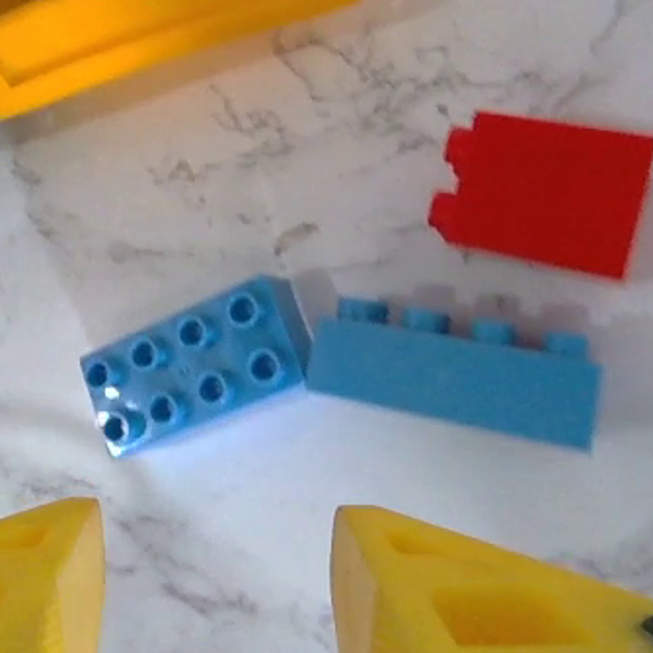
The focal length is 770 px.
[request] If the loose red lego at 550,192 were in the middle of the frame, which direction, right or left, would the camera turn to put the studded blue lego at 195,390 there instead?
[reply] Left
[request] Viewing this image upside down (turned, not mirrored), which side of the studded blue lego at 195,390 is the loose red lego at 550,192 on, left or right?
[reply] Left
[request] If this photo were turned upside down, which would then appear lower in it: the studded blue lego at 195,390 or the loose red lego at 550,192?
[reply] The loose red lego
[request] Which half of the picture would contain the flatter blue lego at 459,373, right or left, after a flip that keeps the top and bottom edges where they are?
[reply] Left
